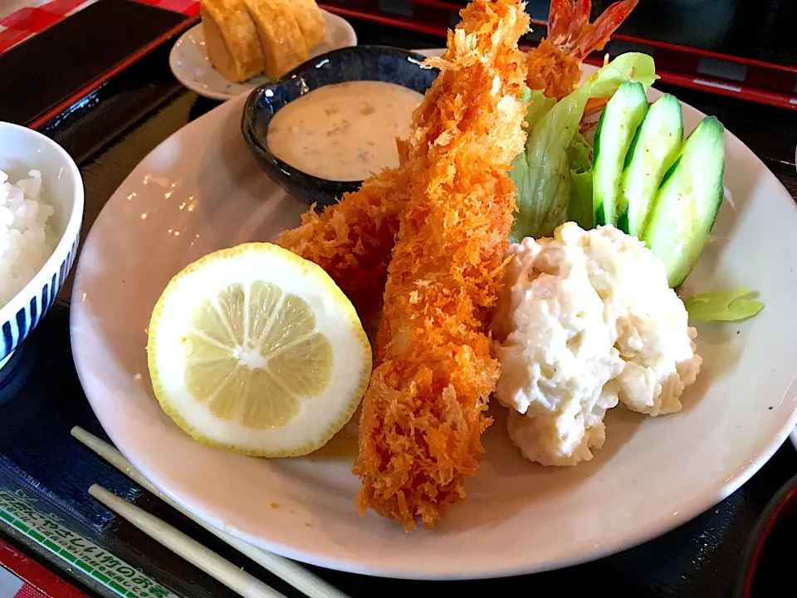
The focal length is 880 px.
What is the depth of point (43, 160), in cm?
30.0
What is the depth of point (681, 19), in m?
0.413
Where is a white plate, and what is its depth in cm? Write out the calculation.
Position in the image: (220, 85)
Endpoints: (173, 73), (356, 35)
Size in the image = √((356 − 173)² + (73 − 35)²) = 187 px
Actual size ≈ 8.4 cm
Distance from the camera = focal length × actual size / size in the image = 880 × 8.4 / 187 = 39.5 cm
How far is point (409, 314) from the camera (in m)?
0.250
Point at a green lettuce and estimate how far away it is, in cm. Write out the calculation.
Position in the image: (554, 145)
Endpoints: (512, 240), (623, 54)
Size in the image = √((623 − 512)² + (240 − 54)²) = 217 px
Actual size ≈ 7.4 cm
Distance from the camera = focal length × actual size / size in the image = 880 × 7.4 / 217 = 30.0 cm
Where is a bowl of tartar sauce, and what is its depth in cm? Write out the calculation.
Position in the image: (334, 119)
Endpoints: (260, 164), (434, 69)
Size in the image = √((434 − 260)² + (164 − 69)²) = 198 px
Actual size ≈ 7.8 cm
Distance from the camera = focal length × actual size / size in the image = 880 × 7.8 / 198 = 34.7 cm
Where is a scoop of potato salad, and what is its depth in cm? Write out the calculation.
Position in the image: (587, 340)
Endpoints: (557, 463), (613, 227)
Size in the image = √((613 − 557)² + (463 − 227)²) = 243 px
Actual size ≈ 7.0 cm
Distance from the camera = focal length × actual size / size in the image = 880 × 7.0 / 243 = 25.3 cm
